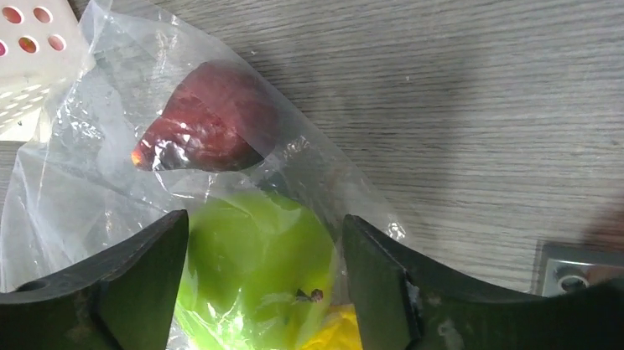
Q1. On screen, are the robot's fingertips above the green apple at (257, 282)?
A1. Yes.

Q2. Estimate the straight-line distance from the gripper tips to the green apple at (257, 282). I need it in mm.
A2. The fingertips are 34 millimeters from the green apple at (257, 282).

